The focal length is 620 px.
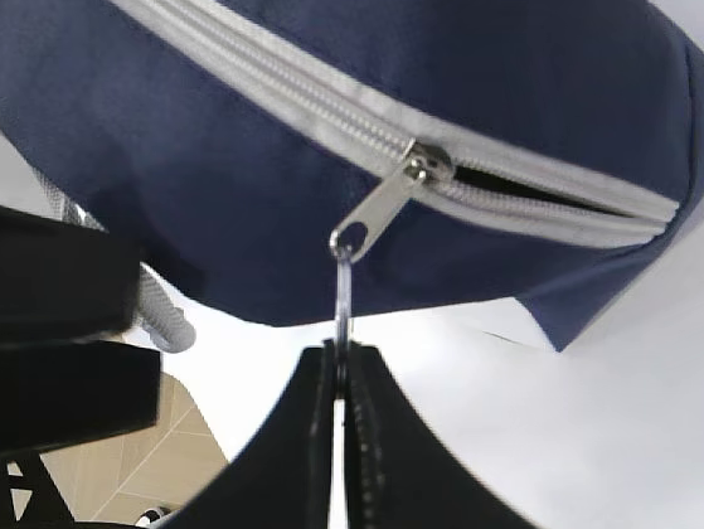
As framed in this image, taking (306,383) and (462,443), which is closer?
(306,383)

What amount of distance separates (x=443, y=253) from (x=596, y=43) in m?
0.059

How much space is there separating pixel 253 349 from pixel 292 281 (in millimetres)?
238

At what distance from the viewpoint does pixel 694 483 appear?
248mm

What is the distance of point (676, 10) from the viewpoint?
295 mm

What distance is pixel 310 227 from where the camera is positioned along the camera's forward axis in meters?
0.133

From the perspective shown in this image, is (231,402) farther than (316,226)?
Yes

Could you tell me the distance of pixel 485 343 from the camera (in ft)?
0.994

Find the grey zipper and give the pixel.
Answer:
(267, 82)

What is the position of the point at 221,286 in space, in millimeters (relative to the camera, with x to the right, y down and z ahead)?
(-31, 5, 145)

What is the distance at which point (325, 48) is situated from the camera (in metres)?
0.113

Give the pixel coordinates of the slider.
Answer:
(423, 165)

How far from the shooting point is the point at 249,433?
0.359 meters

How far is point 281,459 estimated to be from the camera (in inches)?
3.12

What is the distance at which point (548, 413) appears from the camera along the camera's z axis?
282 millimetres

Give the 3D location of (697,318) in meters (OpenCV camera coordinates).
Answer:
(0.143, 0.022, 0.261)

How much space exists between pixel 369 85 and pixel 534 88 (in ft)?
0.131

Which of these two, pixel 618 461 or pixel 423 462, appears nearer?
pixel 423 462

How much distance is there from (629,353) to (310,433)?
0.736 ft
